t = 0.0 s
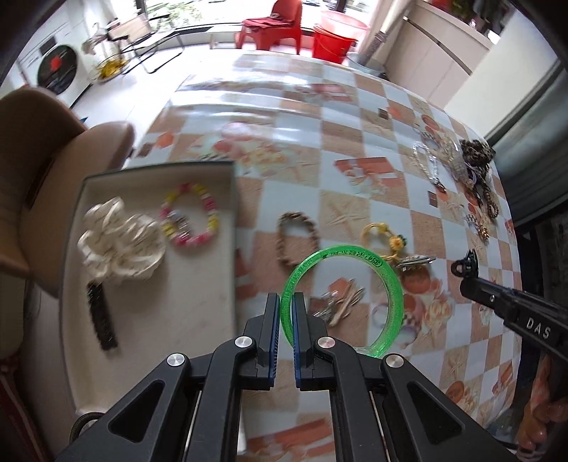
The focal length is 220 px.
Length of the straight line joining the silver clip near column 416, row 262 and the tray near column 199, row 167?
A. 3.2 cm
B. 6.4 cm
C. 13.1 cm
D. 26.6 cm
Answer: D
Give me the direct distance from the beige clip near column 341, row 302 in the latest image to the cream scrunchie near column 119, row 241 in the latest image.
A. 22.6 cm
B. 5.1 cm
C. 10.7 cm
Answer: A
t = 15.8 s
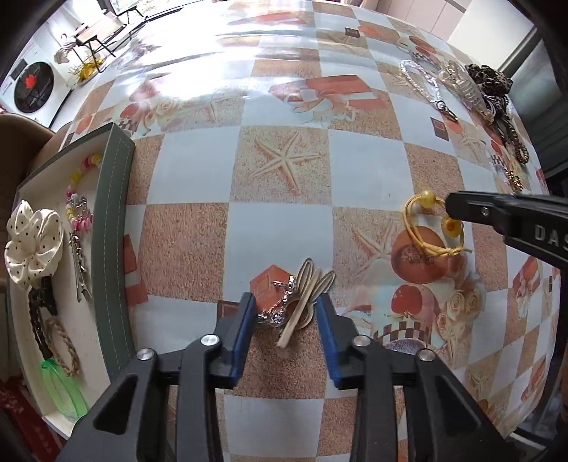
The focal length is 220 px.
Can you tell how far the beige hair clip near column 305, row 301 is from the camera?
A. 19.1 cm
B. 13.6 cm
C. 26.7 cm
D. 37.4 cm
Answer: B
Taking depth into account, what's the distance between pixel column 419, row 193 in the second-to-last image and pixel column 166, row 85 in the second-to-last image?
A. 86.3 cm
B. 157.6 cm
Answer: B
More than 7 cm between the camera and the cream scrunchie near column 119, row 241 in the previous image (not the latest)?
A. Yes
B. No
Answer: A
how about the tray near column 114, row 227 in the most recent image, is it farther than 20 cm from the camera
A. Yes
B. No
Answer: B
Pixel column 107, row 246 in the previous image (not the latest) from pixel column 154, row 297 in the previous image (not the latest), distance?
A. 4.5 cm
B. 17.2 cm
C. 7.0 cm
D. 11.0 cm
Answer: C
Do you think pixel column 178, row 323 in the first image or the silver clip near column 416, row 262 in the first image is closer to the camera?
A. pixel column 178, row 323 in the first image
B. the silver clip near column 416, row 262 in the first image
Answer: A
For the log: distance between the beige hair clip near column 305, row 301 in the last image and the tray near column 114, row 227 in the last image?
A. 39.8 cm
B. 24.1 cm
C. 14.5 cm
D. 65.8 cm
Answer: C
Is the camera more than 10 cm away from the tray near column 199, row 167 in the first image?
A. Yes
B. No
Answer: A
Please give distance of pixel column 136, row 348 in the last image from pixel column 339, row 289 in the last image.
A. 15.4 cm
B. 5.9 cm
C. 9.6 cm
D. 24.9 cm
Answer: A
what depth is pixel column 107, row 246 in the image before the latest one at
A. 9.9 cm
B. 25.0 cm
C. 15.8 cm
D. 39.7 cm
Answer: C
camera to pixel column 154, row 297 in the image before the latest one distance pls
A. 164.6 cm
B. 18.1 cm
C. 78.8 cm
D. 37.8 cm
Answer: B
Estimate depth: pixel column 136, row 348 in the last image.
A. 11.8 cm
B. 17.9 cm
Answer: A
